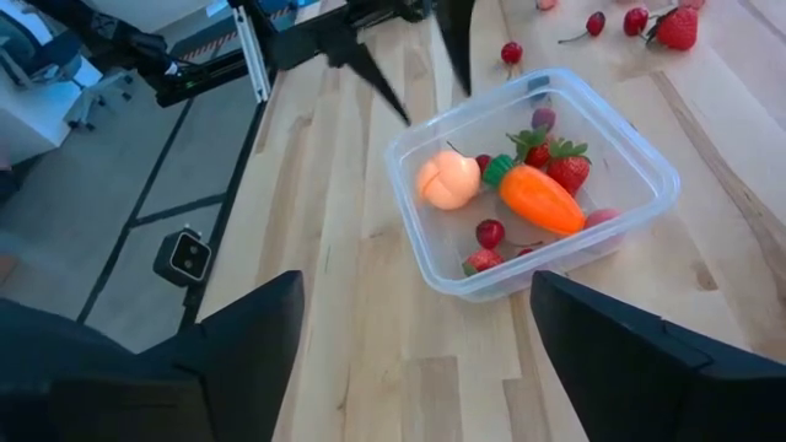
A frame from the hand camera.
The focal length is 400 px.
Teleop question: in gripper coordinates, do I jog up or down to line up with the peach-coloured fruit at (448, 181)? Down.
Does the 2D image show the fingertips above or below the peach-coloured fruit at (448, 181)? Below.
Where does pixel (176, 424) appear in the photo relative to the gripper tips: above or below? Below.
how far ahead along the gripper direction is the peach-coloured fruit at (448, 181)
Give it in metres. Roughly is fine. 0.23 m.
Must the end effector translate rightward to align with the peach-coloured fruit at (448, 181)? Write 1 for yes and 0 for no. 1
